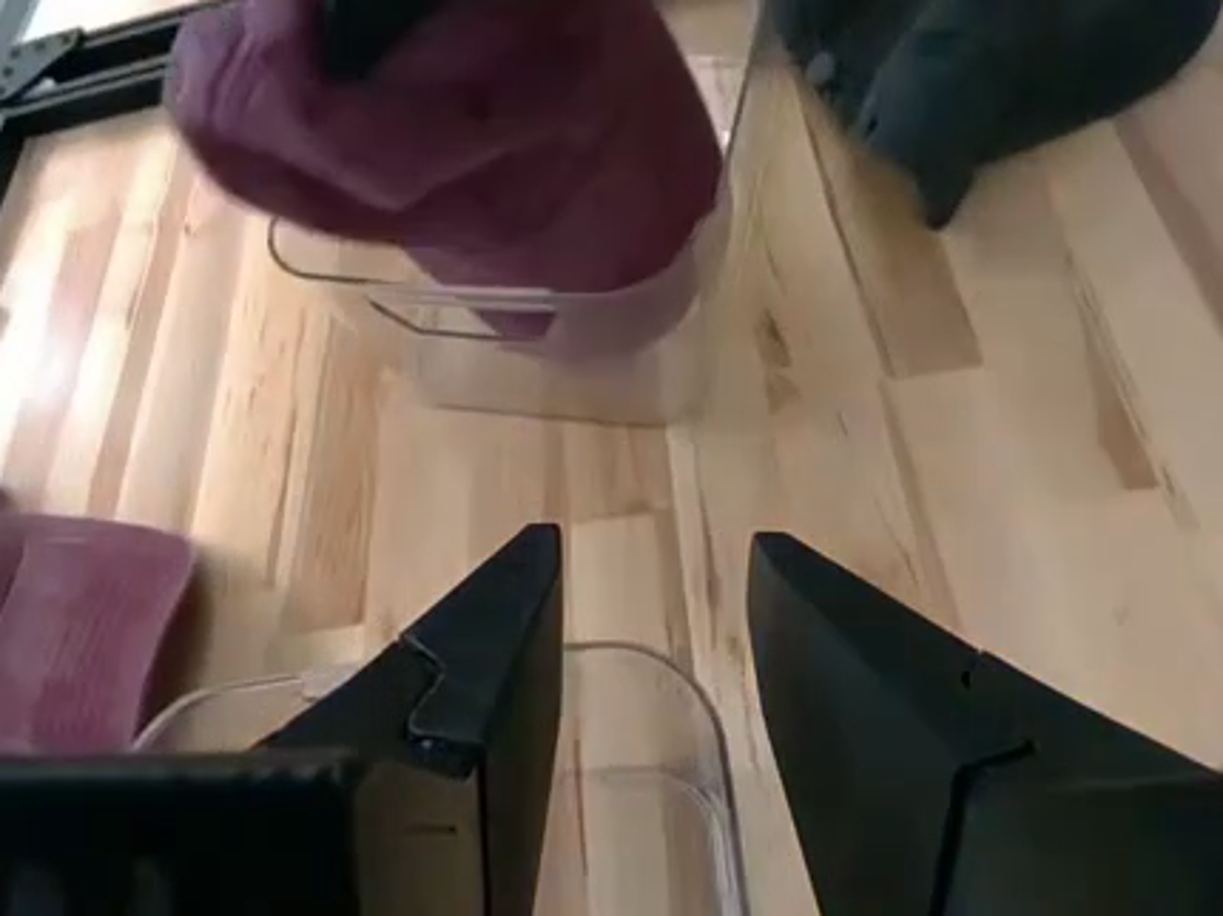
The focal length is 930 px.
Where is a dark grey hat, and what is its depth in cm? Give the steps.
Position in the image: (988, 24)
Endpoints: (800, 62), (1181, 62)
Size in pixels = 1181 - 800 = 381 px
Physical size ≈ 17.4 cm
Distance = focal length × physical size / size in pixels = 930 × 17.4 / 381 = 42.5 cm
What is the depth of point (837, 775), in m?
0.080
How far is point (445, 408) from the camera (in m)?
0.431
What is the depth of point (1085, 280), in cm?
38.5
